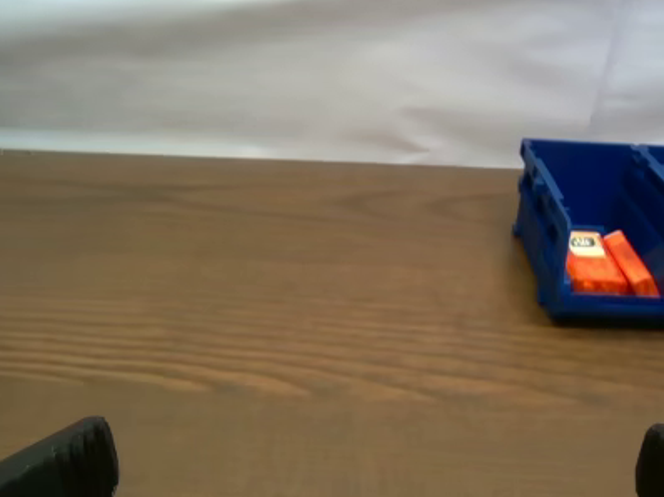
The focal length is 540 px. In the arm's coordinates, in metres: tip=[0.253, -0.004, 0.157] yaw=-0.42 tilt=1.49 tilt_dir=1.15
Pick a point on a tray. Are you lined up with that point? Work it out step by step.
Tray: pixel (628, 309)
Spot straight below the gripper: below the image
Gap right in the image ≈ 0.167 m
Gap up in the image ≈ 0.239 m
Image right, in the arm's axes = (cos(yaw), sin(yaw)) = (cos(-0.42), sin(-0.42)) = (0.913, -0.408)
Image up, in the arm's axes = (-sin(yaw), cos(yaw)) = (0.408, 0.913)
Move = gap right * image right + gap up * image up = 0.167 * (0.913, -0.408) + 0.239 * (0.408, 0.913) = (0.250, 0.150) m
Goal = tip + move = (0.253, -0.004) + (0.250, 0.150) = (0.503, 0.146) m
Distance to move = sqrt(0.250^2 + 0.150^2) = 0.292 m
Lined up (within 0.02 m)? 0.292 >= 0.02, so no
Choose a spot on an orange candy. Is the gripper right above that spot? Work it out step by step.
Orange candy: pixel (603, 264)
Spot straight below the gripper: below the image
Gap right in the image ≈ 0.158 m
Gap up in the image ≈ 0.274 m
Image right, in the arm's axes = (cos(yaw), sin(yaw)) = (cos(-0.42), sin(-0.42)) = (0.913, -0.408)
Image up, in the arm's axes = (-sin(yaw), cos(yaw)) = (0.408, 0.913)
Move = gap right * image right + gap up * image up = 0.158 * (0.913, -0.408) + 0.274 * (0.408, 0.913) = (0.256, 0.186) m
Goal = tip + move = (0.253, -0.004) + (0.256, 0.186) = (0.509, 0.182) m
Distance to move = sqrt(0.256^2 + 0.186^2) = 0.316 m
Lined up (within 0.02 m)? 0.316 >= 0.02, so no
